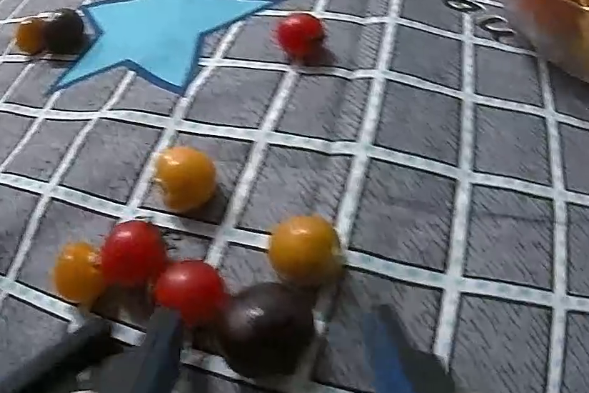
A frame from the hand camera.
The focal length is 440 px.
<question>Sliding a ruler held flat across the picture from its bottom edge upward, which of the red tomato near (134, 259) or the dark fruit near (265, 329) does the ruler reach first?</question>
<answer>the dark fruit</answer>
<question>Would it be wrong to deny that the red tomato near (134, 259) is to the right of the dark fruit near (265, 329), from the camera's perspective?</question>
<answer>no</answer>
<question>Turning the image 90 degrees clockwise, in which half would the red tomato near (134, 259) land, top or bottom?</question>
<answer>top</answer>
